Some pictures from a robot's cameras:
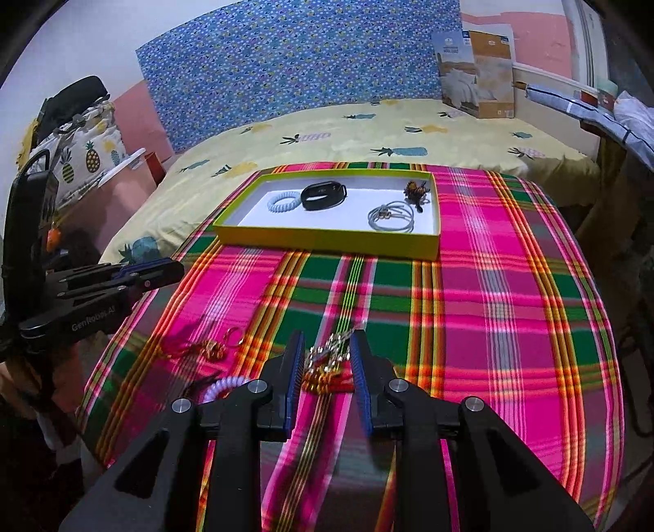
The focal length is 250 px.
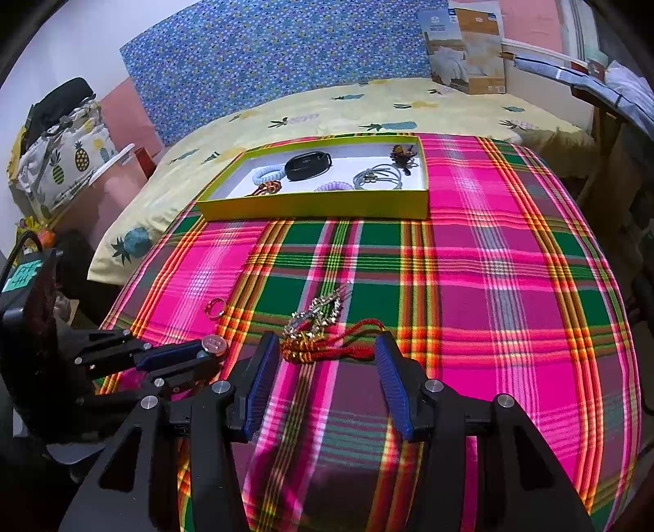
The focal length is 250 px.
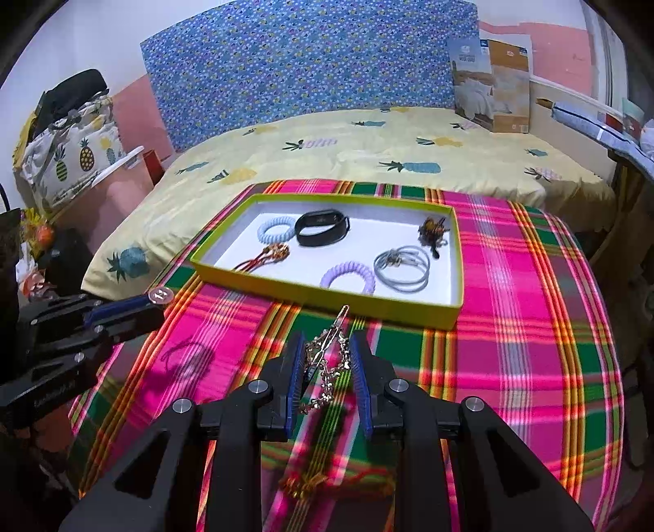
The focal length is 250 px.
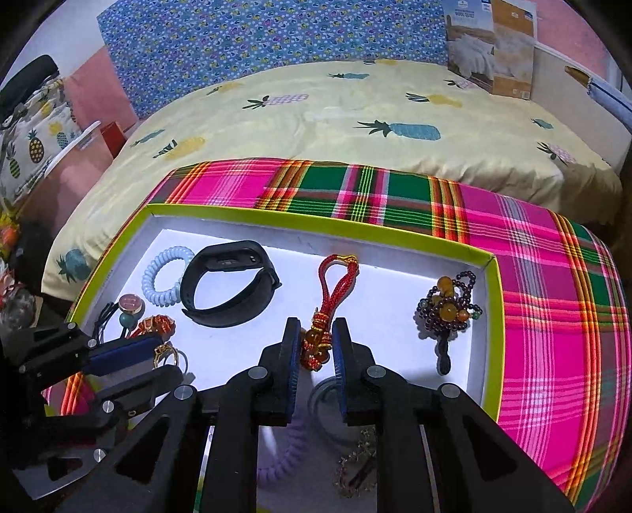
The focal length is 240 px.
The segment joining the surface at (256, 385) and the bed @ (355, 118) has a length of 54.2 cm.
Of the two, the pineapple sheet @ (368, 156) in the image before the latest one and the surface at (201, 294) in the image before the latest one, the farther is the pineapple sheet @ (368, 156) in the image before the latest one.
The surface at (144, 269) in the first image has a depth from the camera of 15.5 cm.
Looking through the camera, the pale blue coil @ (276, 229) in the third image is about 32.8 cm away.
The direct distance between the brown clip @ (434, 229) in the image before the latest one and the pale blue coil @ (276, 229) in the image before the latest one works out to 19.8 cm.
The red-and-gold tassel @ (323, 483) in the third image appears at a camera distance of 12.4 cm.
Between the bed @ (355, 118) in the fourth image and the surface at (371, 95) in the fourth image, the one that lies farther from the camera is the surface at (371, 95) in the fourth image.
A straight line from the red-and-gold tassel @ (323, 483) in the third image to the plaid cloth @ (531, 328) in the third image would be 22.0 cm long.
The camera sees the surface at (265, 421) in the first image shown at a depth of 6.6 cm.
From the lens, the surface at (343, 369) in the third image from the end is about 15.4 cm away.
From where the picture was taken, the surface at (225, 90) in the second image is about 105.6 cm away.
